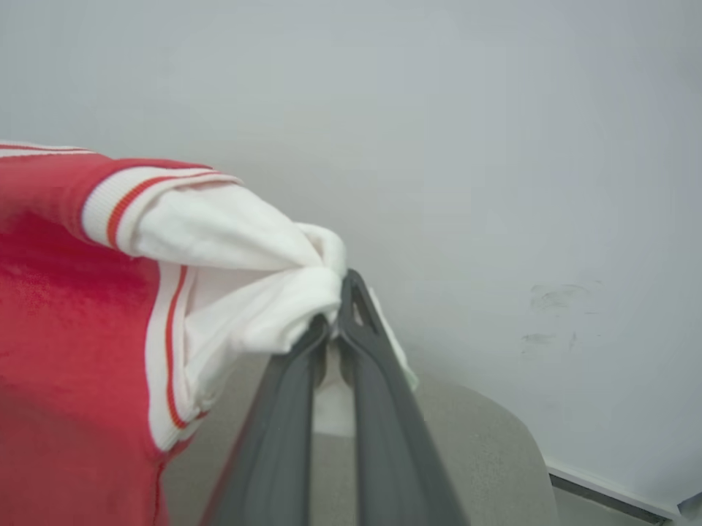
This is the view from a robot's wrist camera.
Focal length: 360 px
Input: How far into the scene is pixel (603, 472), counting from the camera?
a: 148 cm
b: 79 cm
Output: b
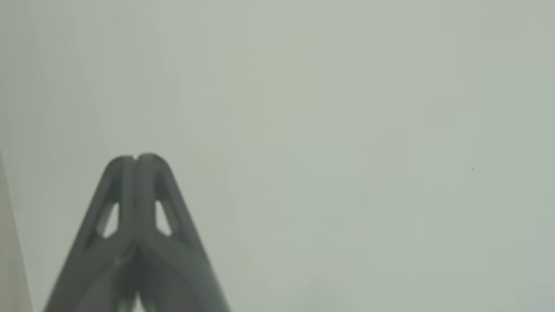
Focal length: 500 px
Input: How far into the scene is pixel (492, 65), counting from the camera?
a: 257 cm
b: 478 cm
c: 138 cm
d: 74 cm
Output: d
